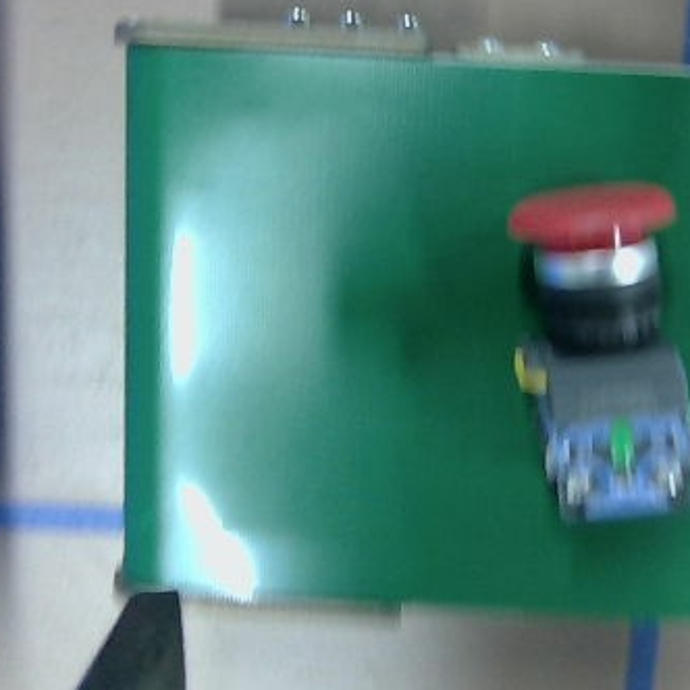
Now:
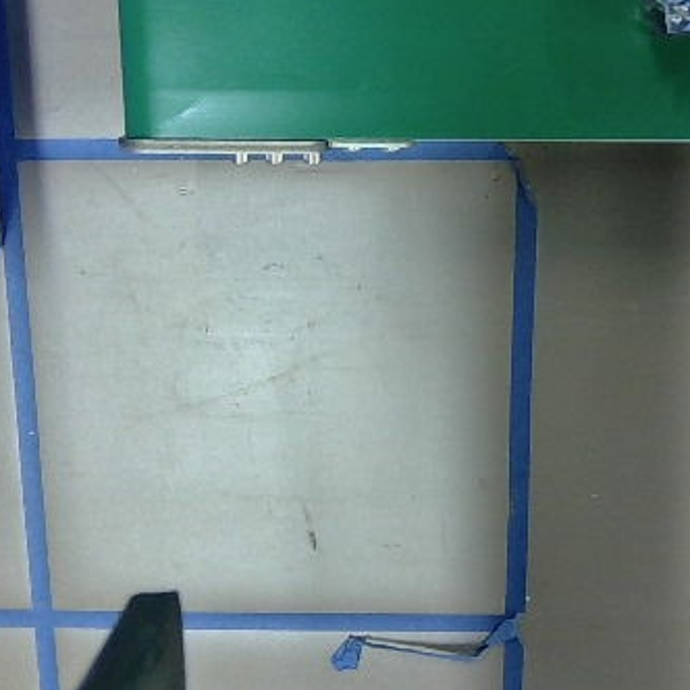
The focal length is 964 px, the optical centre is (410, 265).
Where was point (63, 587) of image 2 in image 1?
out of view
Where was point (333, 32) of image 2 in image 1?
[415, 465]
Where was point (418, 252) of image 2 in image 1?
[495, 665]
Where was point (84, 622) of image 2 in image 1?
out of view
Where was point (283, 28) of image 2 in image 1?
[347, 456]
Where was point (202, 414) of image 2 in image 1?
out of view
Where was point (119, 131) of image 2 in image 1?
[115, 499]
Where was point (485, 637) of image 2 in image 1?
out of view
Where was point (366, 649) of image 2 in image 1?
out of view
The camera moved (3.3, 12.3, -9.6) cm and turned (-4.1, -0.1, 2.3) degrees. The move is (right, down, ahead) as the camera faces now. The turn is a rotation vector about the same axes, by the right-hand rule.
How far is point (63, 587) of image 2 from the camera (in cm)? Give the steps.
Same point in image 1: out of view, so can't triangulate
Depth: about 48.8 cm
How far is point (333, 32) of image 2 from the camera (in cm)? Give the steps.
Same point in image 1: (415, 465)
Lens distortion: small
Without the rotation = (415, 465) rotated by (4.1, 0.1, -2.3) degrees = (423, 394)
Parallax in y = 394 - 32 = 362 px
Pixels from centre = 394 - 265 = 129 px
Depth = (focal length * move down - pixels from centre * move ahead) / parallax = (964 * 12.3 - 129 * (-9.6)) / 362 = (11857.2 - (-1238.4)) / 362 = 13095.6 / 362 = 36.2 cm
